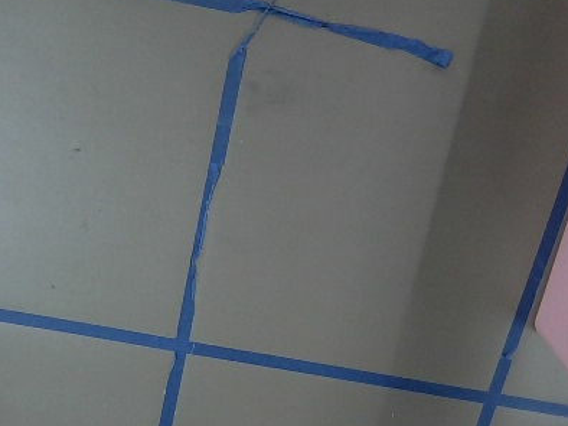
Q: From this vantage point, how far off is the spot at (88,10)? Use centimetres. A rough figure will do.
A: About 42 centimetres from the camera.
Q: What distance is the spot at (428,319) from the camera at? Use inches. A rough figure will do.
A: The depth is 19 inches.
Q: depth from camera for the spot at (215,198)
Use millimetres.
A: Approximately 453 millimetres.
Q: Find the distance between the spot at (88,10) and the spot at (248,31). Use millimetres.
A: The distance is about 101 millimetres.
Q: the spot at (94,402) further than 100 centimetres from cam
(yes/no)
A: no
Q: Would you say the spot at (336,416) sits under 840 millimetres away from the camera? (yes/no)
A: yes
